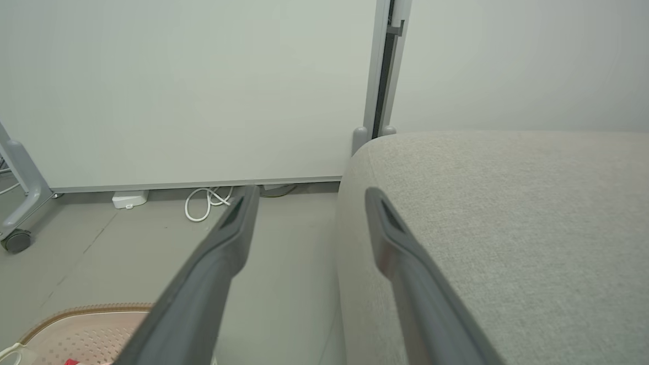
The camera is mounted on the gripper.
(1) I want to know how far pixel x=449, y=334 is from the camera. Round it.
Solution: Roughly 6 cm.
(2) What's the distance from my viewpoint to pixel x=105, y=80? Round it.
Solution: Roughly 59 cm.
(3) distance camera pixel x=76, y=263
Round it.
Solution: Roughly 62 cm.
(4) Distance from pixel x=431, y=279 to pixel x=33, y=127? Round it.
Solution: Roughly 98 cm.
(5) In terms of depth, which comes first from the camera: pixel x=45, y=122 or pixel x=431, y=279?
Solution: Pixel x=431, y=279.
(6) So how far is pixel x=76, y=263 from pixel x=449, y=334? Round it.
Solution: Roughly 87 cm.
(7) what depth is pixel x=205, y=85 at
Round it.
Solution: Roughly 63 cm.
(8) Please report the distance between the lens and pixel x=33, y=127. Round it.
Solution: Roughly 63 cm.
